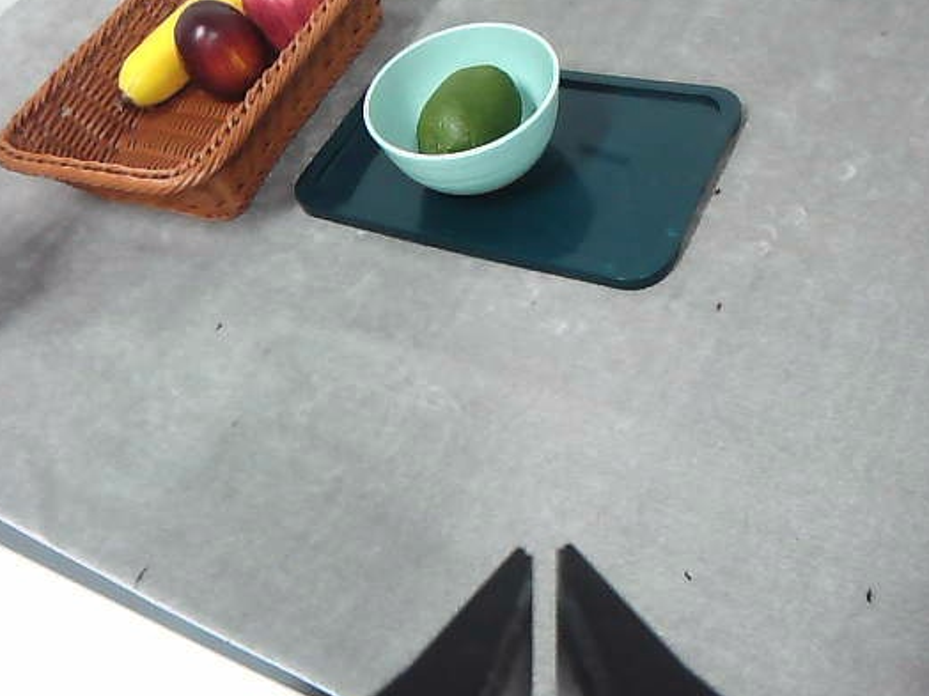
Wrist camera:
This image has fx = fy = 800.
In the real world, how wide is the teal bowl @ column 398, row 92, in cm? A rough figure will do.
11 centimeters
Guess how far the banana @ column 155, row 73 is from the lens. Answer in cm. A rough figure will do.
Somewhere near 58 centimeters.
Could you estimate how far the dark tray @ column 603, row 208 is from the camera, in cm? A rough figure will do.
Somewhere near 48 centimeters.
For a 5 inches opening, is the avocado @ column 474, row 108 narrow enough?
Yes
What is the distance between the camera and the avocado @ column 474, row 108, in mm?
About 464 millimeters.
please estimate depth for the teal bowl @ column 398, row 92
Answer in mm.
I'd say 493 millimeters.
